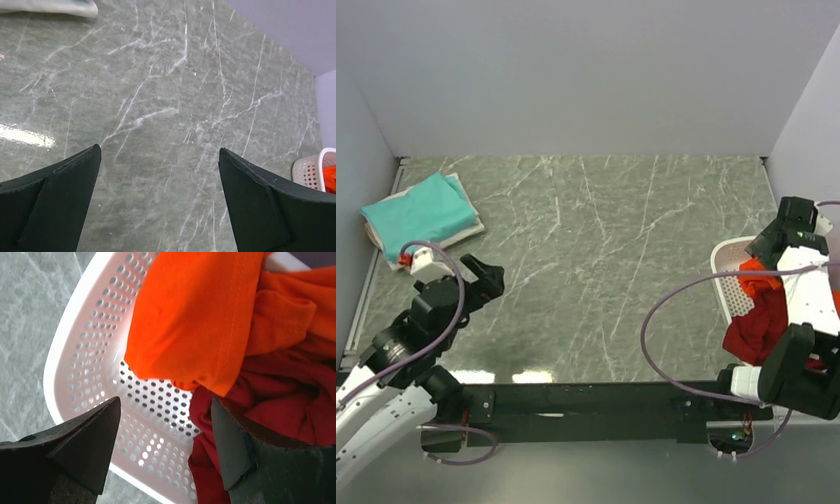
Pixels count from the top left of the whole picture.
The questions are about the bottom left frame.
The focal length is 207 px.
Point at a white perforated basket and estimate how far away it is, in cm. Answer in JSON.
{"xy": [94, 357], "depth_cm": 22.9}
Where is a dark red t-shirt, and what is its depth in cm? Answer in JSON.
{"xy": [273, 393], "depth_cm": 17.0}
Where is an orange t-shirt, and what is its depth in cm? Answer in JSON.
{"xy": [199, 315], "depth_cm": 14.7}
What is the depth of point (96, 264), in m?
0.16
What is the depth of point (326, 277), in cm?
13.2
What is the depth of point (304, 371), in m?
0.15
